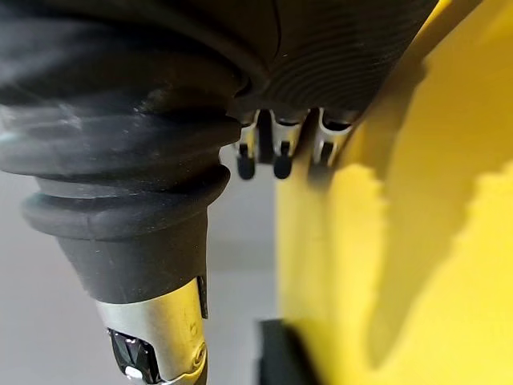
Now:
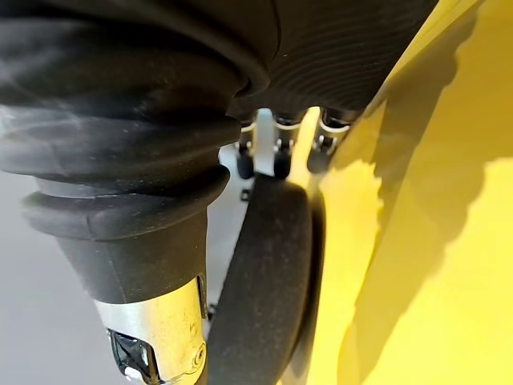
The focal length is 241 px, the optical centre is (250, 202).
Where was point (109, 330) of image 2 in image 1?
on the gripper
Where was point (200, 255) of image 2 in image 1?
on the gripper
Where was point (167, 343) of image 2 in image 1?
moved
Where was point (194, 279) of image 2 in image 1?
on the gripper
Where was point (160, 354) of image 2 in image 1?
moved
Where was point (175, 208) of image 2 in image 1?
on the gripper
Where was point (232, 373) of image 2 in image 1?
out of view
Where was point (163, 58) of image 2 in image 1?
on the gripper
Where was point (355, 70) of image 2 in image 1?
on the gripper
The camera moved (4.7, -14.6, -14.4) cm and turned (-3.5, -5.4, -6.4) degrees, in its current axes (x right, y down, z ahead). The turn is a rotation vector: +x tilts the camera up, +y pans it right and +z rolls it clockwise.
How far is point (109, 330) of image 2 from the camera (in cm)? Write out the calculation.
Same point in image 1: it moves with the camera, so can't triangulate
Estimated depth ≈ 7.4 cm
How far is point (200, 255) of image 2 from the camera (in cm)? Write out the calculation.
Same point in image 1: it moves with the camera, so can't triangulate
Estimated depth ≈ 7.6 cm
